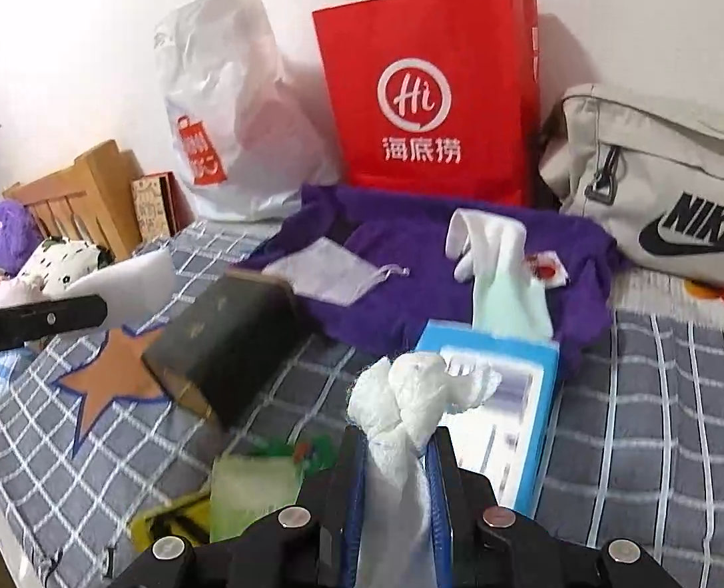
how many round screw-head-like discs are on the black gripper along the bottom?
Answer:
There are four of them.
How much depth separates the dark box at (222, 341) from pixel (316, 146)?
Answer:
23.1 cm
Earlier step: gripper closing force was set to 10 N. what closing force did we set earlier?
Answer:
The closing force was set to 10 N.
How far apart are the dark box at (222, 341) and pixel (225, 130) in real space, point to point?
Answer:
28.8 cm
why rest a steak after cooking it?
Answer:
So it keeps its juices
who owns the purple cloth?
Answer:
I can't tell who owns it from the photo.
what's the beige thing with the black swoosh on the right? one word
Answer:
Bag
